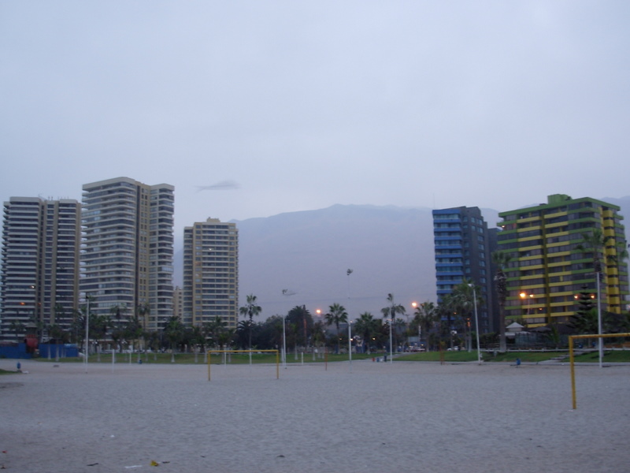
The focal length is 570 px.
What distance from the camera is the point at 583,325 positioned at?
59875 mm

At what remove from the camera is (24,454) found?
9.71 metres

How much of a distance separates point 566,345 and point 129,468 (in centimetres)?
5880

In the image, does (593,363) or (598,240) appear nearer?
(593,363)

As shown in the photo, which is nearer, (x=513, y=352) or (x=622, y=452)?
(x=622, y=452)

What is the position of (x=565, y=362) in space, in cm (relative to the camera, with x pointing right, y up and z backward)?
(1957, -983, -4494)

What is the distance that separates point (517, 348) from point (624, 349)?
17056 millimetres

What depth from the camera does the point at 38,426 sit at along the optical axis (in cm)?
1342

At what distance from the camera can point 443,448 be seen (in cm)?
988

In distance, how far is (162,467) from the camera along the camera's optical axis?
28.3 feet

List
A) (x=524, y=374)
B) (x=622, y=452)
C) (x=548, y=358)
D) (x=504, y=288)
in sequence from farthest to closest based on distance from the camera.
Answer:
1. (x=504, y=288)
2. (x=548, y=358)
3. (x=524, y=374)
4. (x=622, y=452)

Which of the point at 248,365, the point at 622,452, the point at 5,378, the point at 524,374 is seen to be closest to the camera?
the point at 622,452

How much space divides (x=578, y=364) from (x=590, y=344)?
25.0 metres

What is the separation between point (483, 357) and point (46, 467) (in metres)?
55.2

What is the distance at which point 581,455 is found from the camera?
8961 millimetres

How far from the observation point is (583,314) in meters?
61.7

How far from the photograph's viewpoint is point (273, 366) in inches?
2454

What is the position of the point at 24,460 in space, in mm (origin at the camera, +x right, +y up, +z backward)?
(-4633, -3567, -9141)

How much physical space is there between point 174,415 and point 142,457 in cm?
633

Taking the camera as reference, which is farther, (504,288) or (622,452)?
(504,288)

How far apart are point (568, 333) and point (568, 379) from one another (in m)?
44.6

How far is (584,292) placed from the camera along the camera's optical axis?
6912cm

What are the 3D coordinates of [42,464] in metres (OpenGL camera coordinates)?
(-4.18, -3.50, -8.80)
